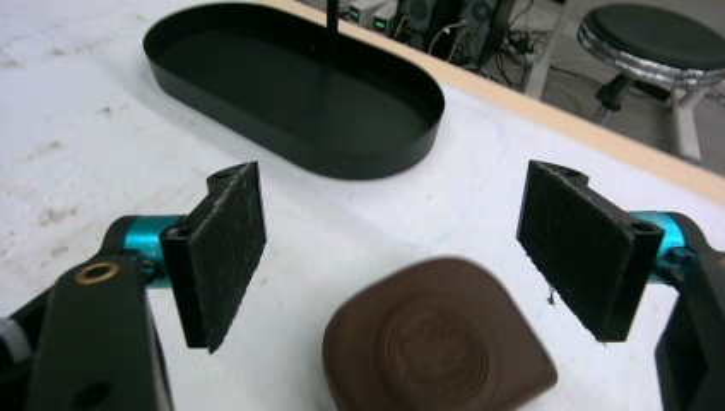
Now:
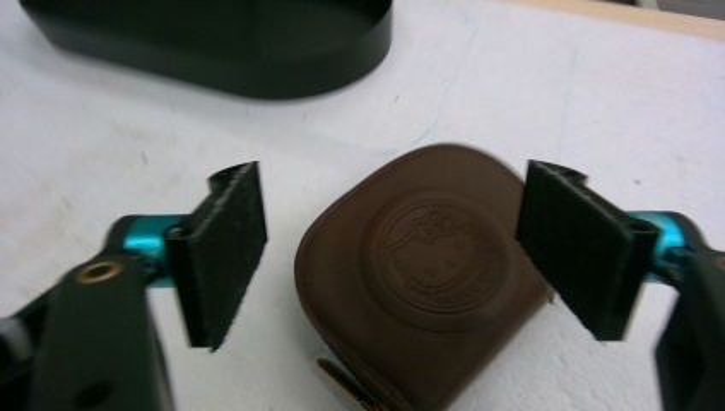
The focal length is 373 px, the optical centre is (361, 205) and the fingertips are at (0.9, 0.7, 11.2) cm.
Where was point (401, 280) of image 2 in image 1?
[403, 368]
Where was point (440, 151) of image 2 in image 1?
[454, 264]
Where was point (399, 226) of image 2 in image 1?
[410, 322]
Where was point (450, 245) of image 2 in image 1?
[447, 347]
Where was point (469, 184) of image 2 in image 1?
[471, 298]
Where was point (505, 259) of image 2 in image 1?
[487, 367]
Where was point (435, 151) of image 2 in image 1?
[450, 263]
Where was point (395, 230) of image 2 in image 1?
[407, 324]
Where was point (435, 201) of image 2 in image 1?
[442, 306]
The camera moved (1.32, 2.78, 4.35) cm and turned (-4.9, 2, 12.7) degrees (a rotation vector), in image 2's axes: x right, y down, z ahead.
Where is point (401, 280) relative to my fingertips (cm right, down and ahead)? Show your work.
In image 1: (403, 368)
Lens distortion: small
Without the rotation = (403, 368) rotated by (4.9, -2, -12.7) degrees = (419, 320)
Shift in y = 320 − 280 = 40 px
Pixels from centre = 320 − 205 = 115 px
Depth = (focal length × move down − pixels from centre × move ahead) ÷ shift = (373 × 2.78 − 115 × 4.35) ÷ 40 = (1036.94 − 500.25) ÷ 40 = 536.69 ÷ 40 = 13.4 cm
Right of the camera = (x − centre x) × depth ÷ focal length = (401 − 361) × 13.4 ÷ 373 = 1.4 cm
Down from the camera = (y − centre y) × depth ÷ focal length = (280 − 205) × 13.4 ÷ 373 = 2.7 cm
Offset = (right, down, depth) − fingertips = (1.4, 2.7, 13.4) − (0.9, 0.7, 11.2) = (0.5, 2.0, 2.2) cm
Between the fingers? no
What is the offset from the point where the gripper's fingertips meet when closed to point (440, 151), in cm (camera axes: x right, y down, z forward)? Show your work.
In image 1: (454, 264)
Lens distortion: small
Without the rotation = (454, 264) rotated by (4.9, -2, -12.7) degrees = (447, 212)
Shift in y = 212 − 151 = 61 px
Pixels from centre = 212 − 205 = 7 px
Depth = (focal length × move down − pixels from centre × move ahead) ÷ shift = (373 × 2.78 − 7 × 4.35) ÷ 61 = (1036.94 − 30.45) ÷ 61 = 1006.49 ÷ 61 = 16.5 cm
Right of the camera = (x − centre x) × depth ÷ focal length = (440 − 361) × 16.5 ÷ 373 = 3.5 cm
Down from the camera = (y − centre y) × depth ÷ focal length = (151 − 205) × 16.5 ÷ 373 = -2.4 cm
Offset = (right, down, depth) − fingertips = (3.5, -2.4, 16.5) − (0.9, 0.7, 11.2) = (2.6, -3.1, 5.3) cm
Between the fingers? no
